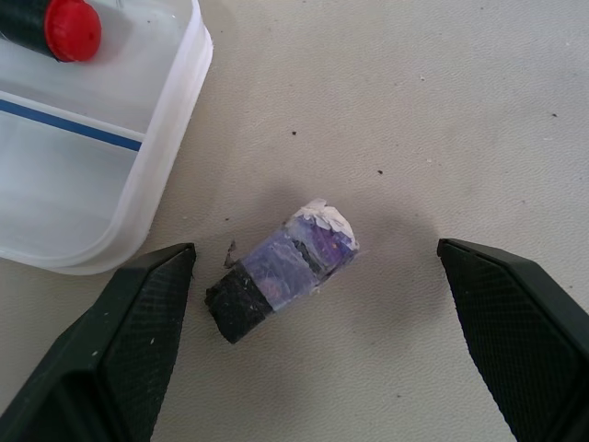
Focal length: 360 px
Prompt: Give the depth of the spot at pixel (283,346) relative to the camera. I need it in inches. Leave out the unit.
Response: 3.9

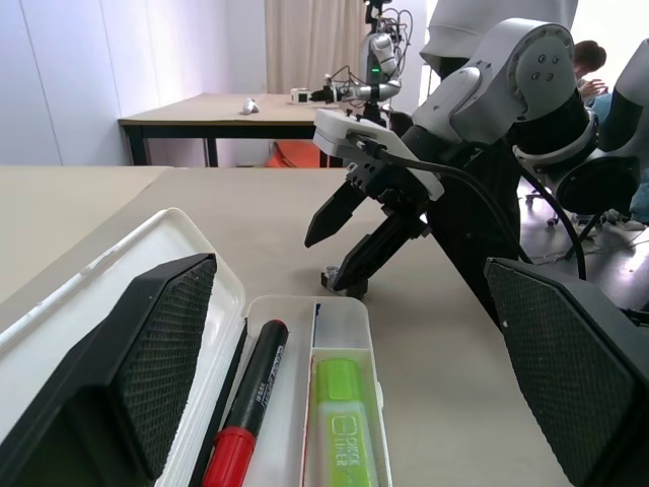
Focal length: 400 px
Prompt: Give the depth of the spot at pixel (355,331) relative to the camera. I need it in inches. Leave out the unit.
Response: 10.9

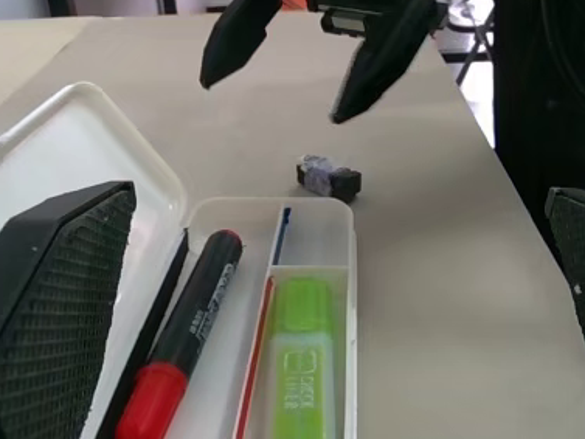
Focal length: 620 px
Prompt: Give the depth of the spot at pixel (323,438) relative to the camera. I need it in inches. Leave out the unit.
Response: 8.0

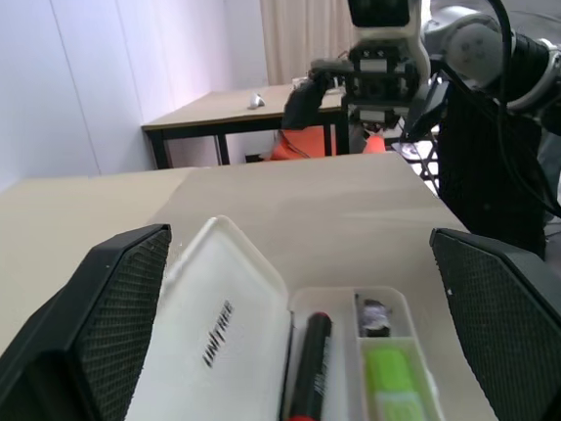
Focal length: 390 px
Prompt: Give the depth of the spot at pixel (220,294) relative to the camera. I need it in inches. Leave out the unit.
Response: 9.2

